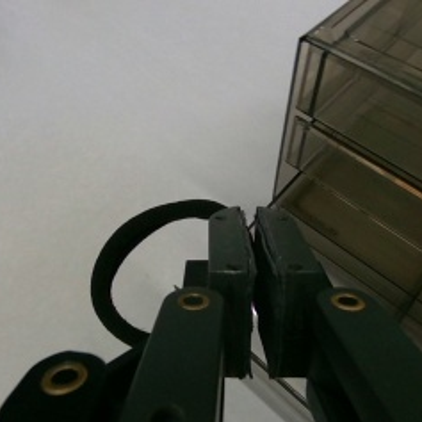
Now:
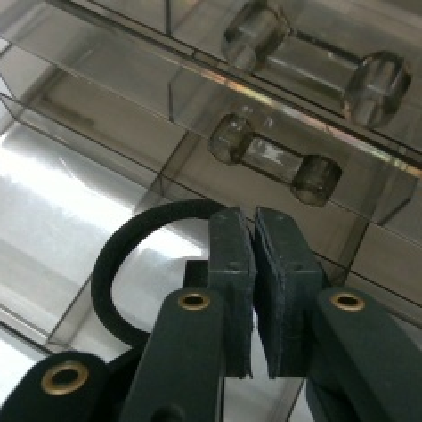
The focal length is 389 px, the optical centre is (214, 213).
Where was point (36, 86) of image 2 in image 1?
[293, 194]
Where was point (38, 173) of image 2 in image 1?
hidden
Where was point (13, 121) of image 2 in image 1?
hidden
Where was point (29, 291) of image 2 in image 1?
hidden
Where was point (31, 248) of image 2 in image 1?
hidden
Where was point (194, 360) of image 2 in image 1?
on the gripper
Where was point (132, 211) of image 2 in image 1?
hidden
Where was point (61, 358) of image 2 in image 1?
on the gripper
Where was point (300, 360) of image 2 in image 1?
on the gripper
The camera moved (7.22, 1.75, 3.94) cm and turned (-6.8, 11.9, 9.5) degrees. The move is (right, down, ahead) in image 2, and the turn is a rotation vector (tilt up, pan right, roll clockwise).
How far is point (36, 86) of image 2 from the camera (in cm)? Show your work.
Same point in image 1: (293, 194)
Lens distortion: small
Without the rotation = (293, 194) rotated by (6.8, -11.9, -9.5) degrees = (204, 142)
Disparity in x = 204 - 36 = 168 px
Pixels from centre = 204 - 214 = -10 px
Depth = (focal length · move right - pixels from centre · move ahead) / disparity = (389 · 7.22 - (-10) · 3.94) / 168 = (2808.58 - (-39.4)) / 168 = 2847.98 / 168 = 17.0 cm
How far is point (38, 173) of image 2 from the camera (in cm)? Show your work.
Same point in image 1: hidden, so can't triangulate
Depth by eye ≈ 15.7 cm
